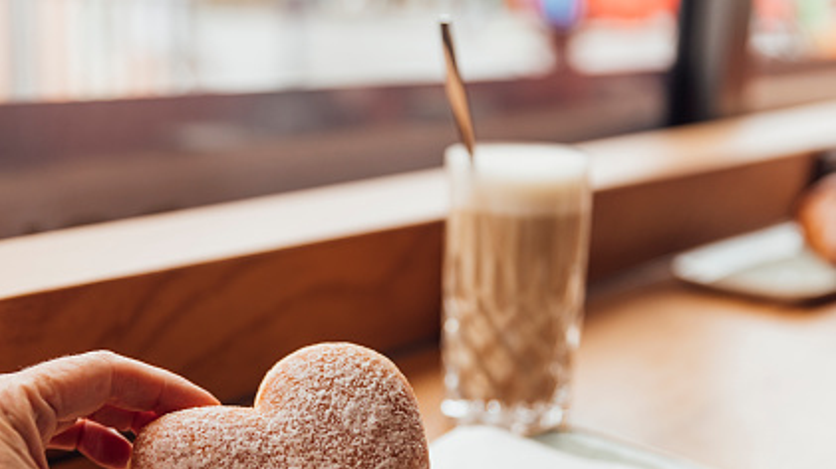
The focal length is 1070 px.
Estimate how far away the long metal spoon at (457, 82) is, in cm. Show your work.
Edge pixels: (439, 22), (471, 157)
Physical span across the view: about 10.5 cm
Span in the image = sqrt((471 - 439)^2 + (157 - 22)^2) = 139 px
Depth = focal length * physical span / span in the image = 1070 * 10.5 / 139 = 80.8 cm
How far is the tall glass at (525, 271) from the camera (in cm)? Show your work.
Edge pixels: (525, 144), (516, 433)
Physical span across the view: about 23.6 cm
Span in the image = sqrt((525 - 516)^2 + (433 - 144)^2) = 289 px
Depth = focal length * physical span / span in the image = 1070 * 23.6 / 289 = 87.4 cm
